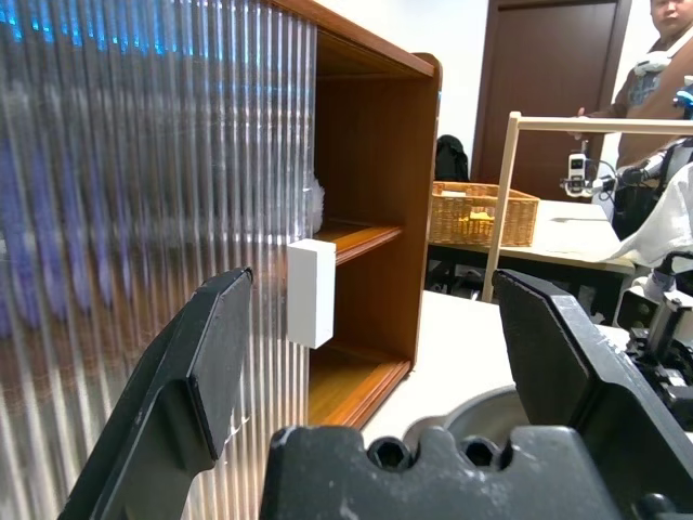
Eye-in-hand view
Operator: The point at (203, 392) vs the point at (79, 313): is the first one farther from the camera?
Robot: no
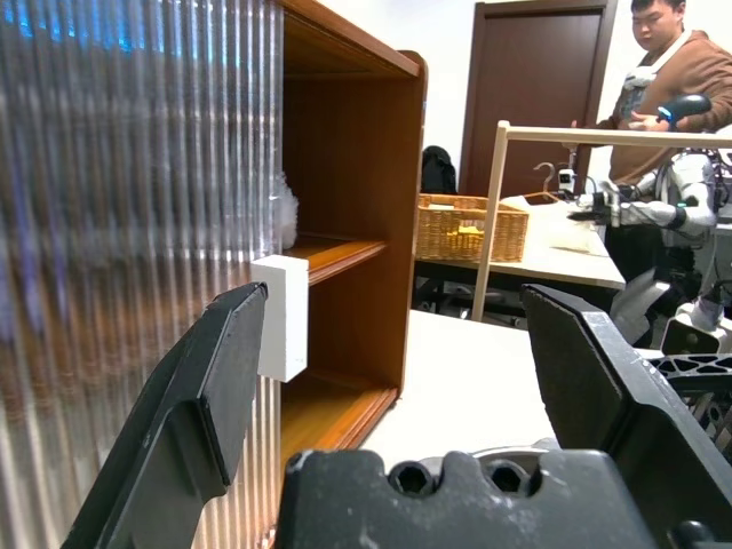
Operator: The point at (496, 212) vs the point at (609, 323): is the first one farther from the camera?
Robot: yes
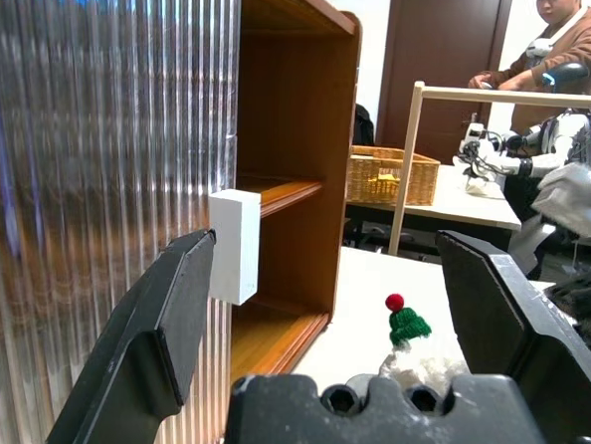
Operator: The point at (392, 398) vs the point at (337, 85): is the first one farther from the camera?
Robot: no
